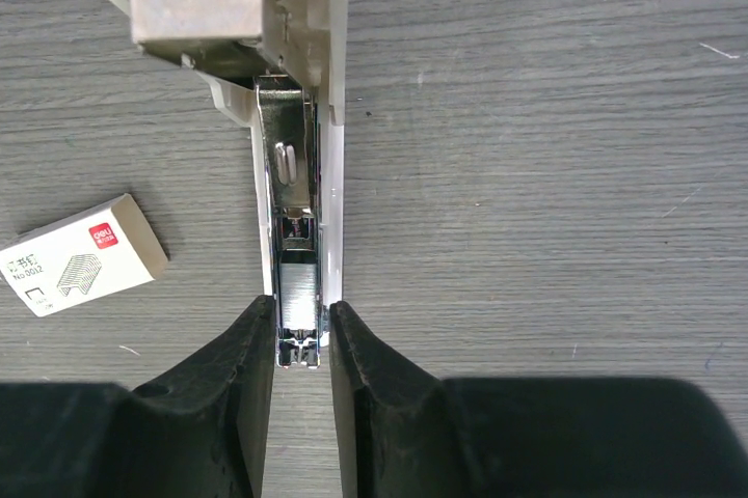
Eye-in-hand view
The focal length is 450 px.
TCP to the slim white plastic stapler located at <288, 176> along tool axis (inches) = 0.4
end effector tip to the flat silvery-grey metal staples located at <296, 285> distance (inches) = 0.4
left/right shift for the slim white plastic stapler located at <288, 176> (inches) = 0.1 to the left
